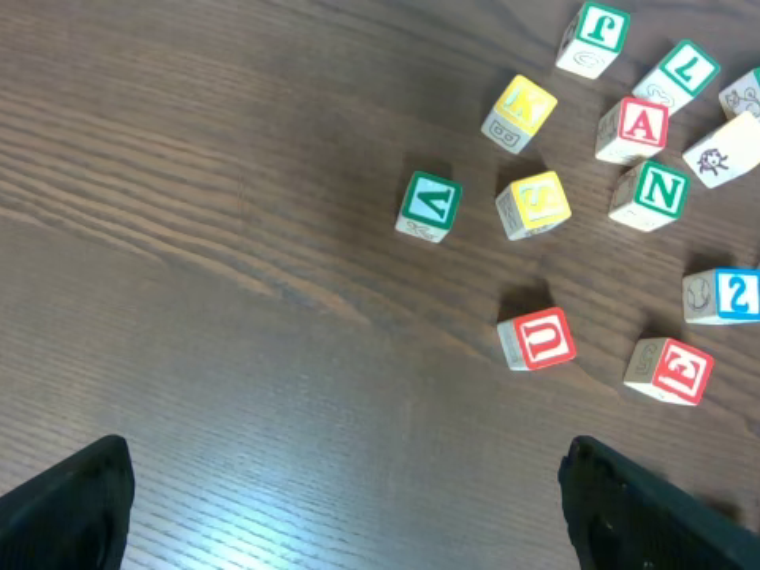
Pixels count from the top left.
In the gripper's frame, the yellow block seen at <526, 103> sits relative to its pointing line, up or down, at 34 mm up.
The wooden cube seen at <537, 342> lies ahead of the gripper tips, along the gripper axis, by 176 mm.
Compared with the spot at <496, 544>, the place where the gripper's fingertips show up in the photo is higher.
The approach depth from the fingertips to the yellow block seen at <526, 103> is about 258 mm.
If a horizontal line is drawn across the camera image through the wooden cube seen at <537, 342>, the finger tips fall below it.
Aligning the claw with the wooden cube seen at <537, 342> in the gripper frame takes 110 mm right and 84 mm down.
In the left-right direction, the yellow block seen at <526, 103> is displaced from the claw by 112 mm right.
